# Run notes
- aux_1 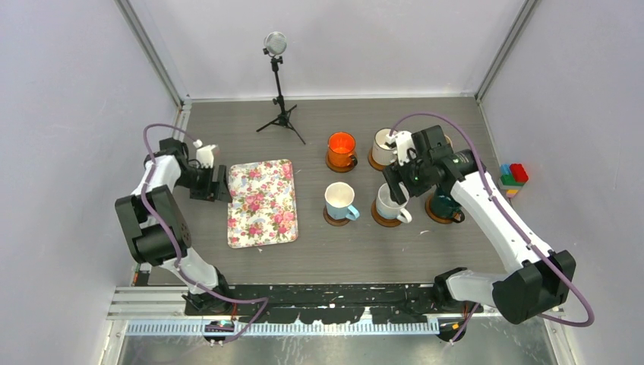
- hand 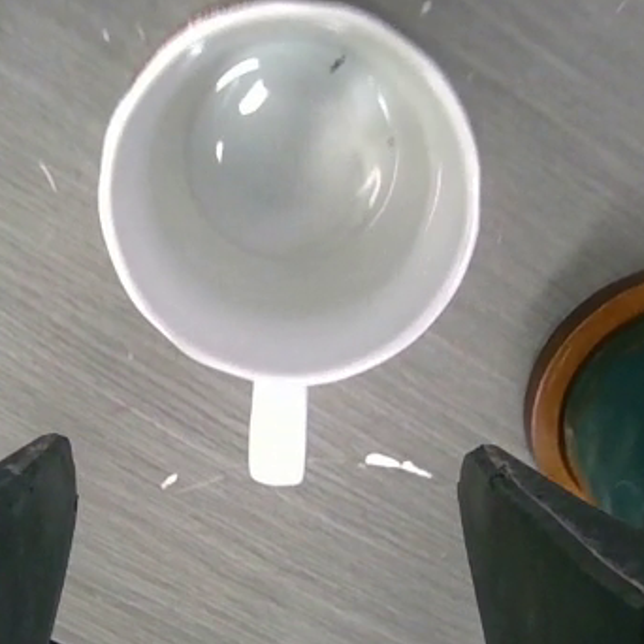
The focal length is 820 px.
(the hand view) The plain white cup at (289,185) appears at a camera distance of 10.9 inches.
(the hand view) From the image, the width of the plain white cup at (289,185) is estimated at 3.4 inches.
